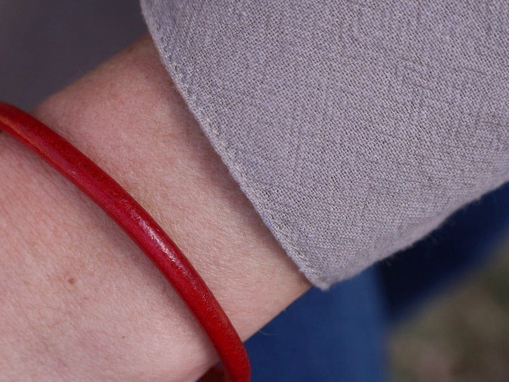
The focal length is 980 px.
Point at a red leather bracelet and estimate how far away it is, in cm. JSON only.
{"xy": [136, 232], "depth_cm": 17.4}
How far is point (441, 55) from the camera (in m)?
0.164
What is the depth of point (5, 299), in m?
0.185
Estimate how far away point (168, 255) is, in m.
0.175
